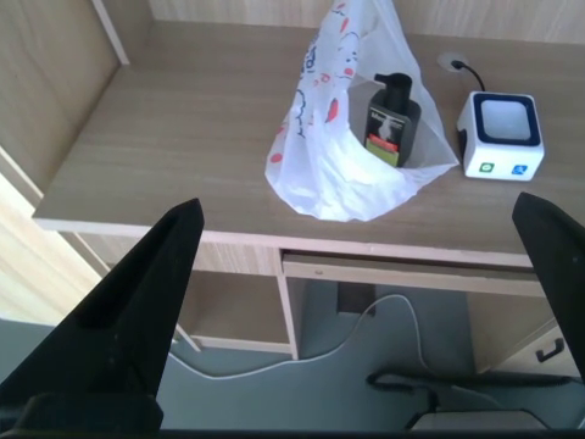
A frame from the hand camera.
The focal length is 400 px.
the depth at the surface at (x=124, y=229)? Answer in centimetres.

54.0 centimetres.

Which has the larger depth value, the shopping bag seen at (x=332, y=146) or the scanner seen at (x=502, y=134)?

The scanner.

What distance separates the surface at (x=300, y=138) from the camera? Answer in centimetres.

52.6 centimetres.

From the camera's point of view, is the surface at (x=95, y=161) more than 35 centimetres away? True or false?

True.

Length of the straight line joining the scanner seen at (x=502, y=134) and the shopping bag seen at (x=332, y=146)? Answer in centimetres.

25.5 centimetres.

